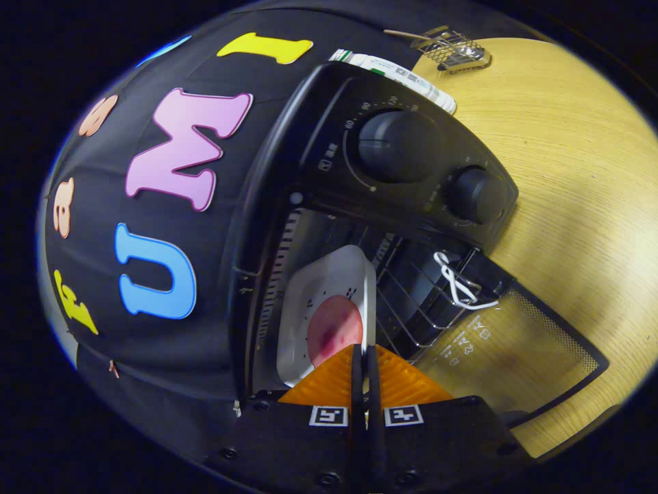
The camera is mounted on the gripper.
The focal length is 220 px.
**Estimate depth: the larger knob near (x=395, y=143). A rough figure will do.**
I'd say 8 cm.

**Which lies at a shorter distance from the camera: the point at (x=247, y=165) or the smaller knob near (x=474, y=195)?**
The smaller knob near (x=474, y=195).

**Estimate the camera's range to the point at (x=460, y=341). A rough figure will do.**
Somewhere near 18 cm.

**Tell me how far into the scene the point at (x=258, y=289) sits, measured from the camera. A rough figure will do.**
Looks like 11 cm.

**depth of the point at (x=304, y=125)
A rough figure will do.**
8 cm from the camera.

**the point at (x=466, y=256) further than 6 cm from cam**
Yes.

